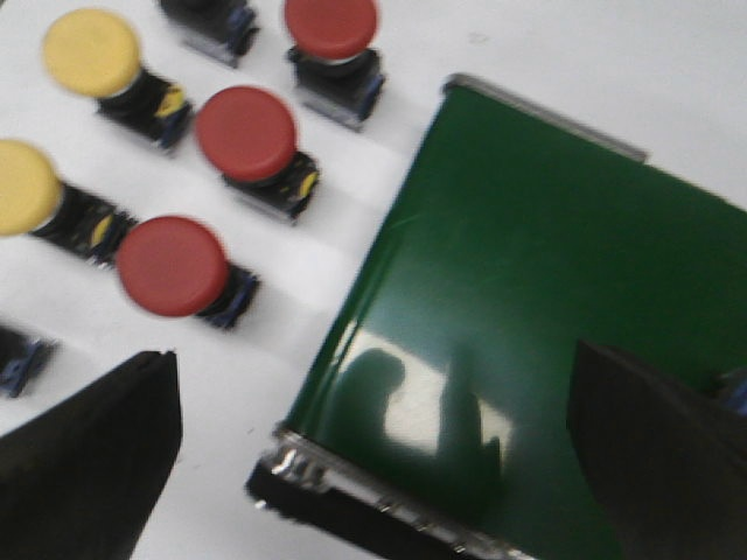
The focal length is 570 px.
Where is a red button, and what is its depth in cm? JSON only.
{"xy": [172, 265], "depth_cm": 20.1}
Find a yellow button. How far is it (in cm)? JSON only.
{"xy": [91, 51], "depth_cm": 22.1}
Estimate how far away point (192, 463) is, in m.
0.26
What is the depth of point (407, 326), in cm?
20.4
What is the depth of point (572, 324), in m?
0.20
